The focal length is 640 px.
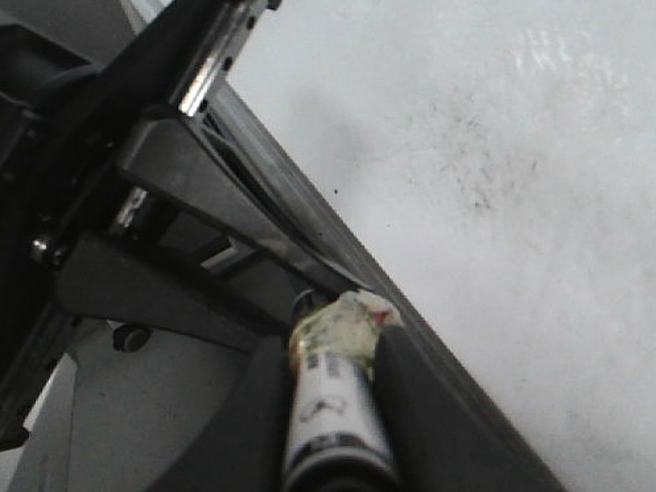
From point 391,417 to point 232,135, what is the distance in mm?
298

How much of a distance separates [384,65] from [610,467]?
6.98 inches

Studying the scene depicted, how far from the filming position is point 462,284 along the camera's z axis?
0.251 metres

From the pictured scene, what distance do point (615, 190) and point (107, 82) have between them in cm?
15.7

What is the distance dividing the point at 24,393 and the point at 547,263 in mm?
169

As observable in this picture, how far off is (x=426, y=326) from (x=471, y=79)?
100 millimetres

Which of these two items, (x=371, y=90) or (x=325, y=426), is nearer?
(x=325, y=426)

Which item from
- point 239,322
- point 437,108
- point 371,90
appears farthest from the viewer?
point 371,90

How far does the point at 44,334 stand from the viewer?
180mm

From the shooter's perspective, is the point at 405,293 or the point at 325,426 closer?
the point at 325,426

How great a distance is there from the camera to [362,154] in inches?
11.51

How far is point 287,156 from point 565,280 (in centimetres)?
16.4

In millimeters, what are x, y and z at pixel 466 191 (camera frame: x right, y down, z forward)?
(54, -21, 249)

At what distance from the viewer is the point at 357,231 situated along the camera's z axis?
0.296m

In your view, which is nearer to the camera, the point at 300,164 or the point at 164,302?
the point at 164,302

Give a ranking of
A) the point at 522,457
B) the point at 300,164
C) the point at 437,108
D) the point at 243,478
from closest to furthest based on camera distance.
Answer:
1. the point at 243,478
2. the point at 522,457
3. the point at 437,108
4. the point at 300,164

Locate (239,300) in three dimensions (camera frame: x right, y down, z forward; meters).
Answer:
(-0.023, 0.014, 0.171)

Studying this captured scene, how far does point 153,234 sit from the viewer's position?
188 millimetres

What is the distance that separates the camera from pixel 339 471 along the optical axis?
81 millimetres

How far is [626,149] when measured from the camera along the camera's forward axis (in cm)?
20.4

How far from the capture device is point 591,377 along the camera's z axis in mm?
214

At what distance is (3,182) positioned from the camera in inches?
6.52

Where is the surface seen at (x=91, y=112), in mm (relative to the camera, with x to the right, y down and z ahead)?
(-62, -35, 168)
